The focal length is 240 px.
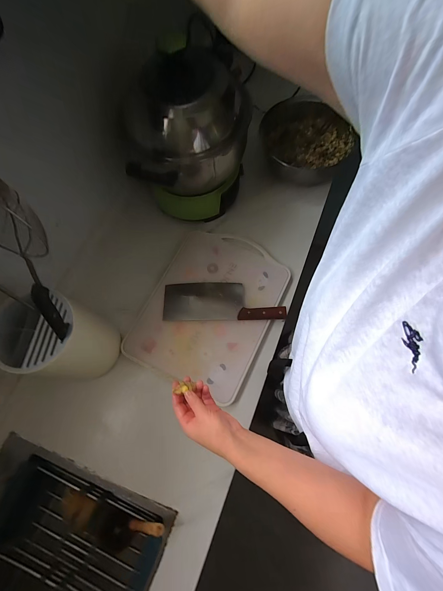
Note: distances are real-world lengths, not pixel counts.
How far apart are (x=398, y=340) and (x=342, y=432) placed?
3.95 inches

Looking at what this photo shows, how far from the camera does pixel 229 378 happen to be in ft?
1.86

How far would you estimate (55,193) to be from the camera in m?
0.76

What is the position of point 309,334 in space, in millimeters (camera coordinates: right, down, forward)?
(111, 53, 300)

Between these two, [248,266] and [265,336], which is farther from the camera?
[248,266]

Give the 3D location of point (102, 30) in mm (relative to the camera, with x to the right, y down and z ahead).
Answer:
(-211, -457, 475)

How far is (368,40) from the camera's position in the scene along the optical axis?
0.638 ft

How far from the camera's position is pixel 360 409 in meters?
0.21

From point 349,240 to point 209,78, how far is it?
1.823 ft

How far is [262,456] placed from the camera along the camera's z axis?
0.32m

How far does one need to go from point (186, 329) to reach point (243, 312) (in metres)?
0.15

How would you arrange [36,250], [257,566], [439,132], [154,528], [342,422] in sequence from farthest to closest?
[257,566] > [154,528] > [36,250] > [342,422] > [439,132]

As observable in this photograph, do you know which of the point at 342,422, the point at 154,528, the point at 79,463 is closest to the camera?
the point at 342,422

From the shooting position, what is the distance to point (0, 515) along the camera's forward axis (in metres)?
0.48

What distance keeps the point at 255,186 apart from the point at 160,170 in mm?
373

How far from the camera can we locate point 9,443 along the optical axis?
1.748 ft

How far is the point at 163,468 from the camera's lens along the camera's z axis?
52.1 centimetres

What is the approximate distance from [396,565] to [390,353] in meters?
0.21

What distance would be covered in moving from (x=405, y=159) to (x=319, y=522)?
1.332ft

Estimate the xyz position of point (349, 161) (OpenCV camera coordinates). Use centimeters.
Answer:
(37.5, -38.1, 75.7)

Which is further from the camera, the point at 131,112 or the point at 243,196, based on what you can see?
the point at 243,196

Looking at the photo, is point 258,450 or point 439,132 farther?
point 258,450

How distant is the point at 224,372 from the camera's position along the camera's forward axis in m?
0.57
